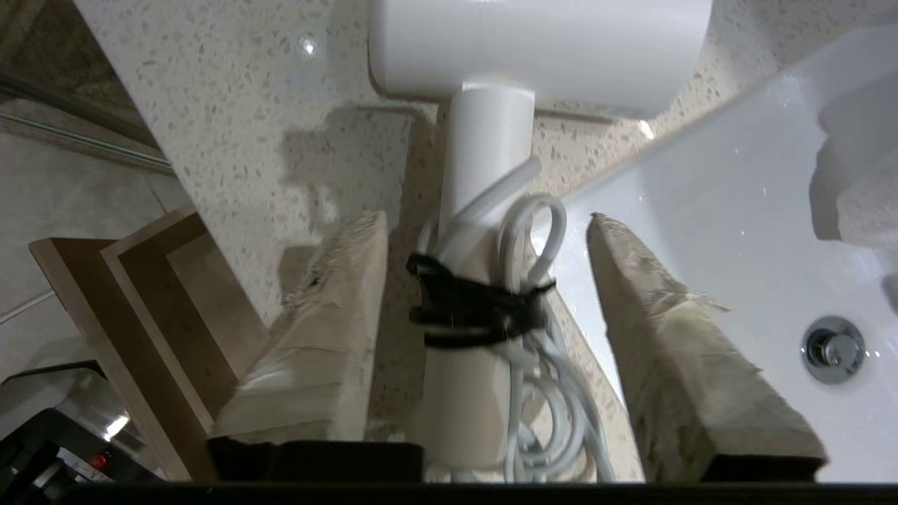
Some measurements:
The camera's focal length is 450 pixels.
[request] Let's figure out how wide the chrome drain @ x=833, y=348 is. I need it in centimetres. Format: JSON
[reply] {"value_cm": 6.0}
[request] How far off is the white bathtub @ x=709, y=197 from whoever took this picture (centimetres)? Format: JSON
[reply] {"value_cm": 39.6}
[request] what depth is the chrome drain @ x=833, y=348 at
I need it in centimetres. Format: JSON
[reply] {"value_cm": 41.5}
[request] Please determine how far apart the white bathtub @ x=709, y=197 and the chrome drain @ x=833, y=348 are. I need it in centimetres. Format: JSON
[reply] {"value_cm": 18.9}
